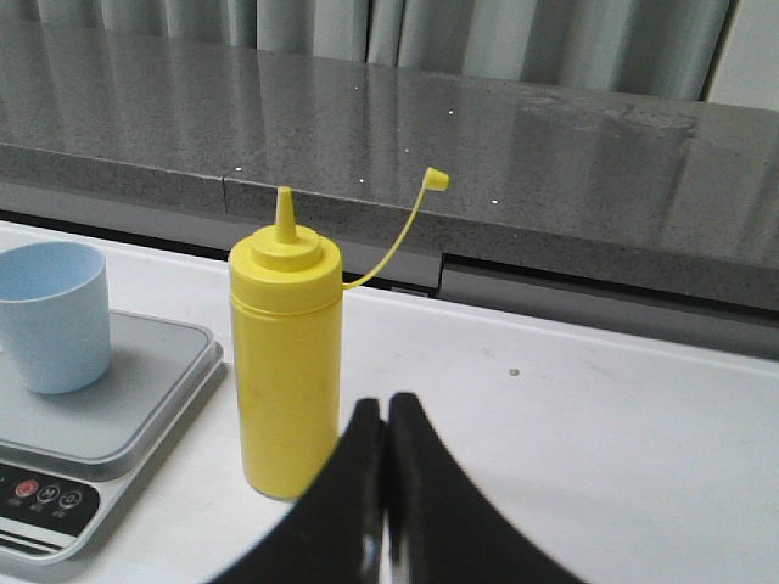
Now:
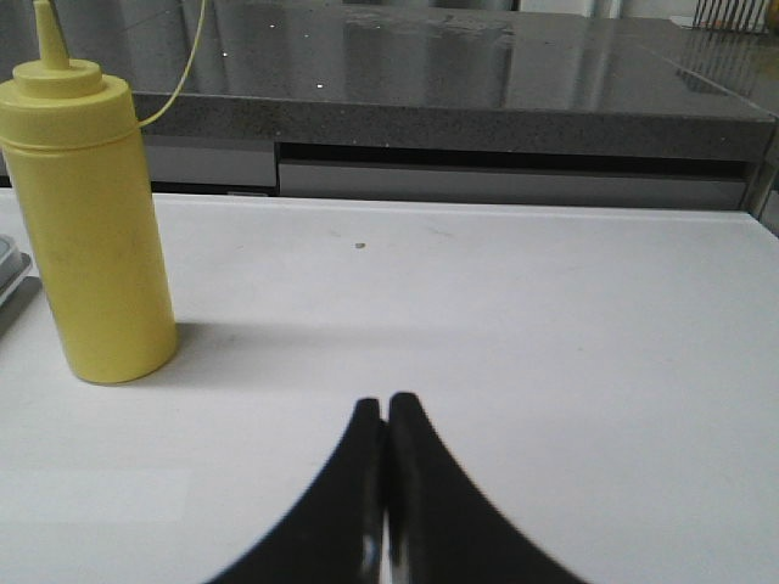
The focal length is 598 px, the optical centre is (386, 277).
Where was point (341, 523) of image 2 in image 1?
on the gripper
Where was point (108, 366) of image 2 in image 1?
[279, 485]
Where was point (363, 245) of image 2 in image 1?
[517, 372]
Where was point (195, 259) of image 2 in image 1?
[358, 364]
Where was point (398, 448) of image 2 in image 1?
on the gripper
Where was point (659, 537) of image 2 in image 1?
out of view
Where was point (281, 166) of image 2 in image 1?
[446, 271]
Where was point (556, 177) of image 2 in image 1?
[736, 323]
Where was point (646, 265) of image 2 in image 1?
out of view
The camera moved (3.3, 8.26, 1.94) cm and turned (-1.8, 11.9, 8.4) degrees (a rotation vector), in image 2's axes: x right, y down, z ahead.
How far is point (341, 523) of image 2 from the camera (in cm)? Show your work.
Match in image 1: it moves with the camera, so can't triangulate
Estimated depth ≈ 7.2 cm
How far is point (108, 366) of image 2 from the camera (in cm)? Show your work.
Match in image 1: (279, 485)
Lens distortion: small
Corrected for the turn = (279, 485) rotated by (1.8, -11.9, -8.4) degrees = (179, 498)
Disparity in y = 498 − 366 = 132 px
Pixels from centre = 498 − 277 = 221 px
Depth = (focal length × move down − pixels from centre × move ahead) / disparity = (598 × 8.26 − 221 × 1.94) / 132 = (4939.48 − 428.74) / 132 = 4510.74 / 132 = 34.2 cm
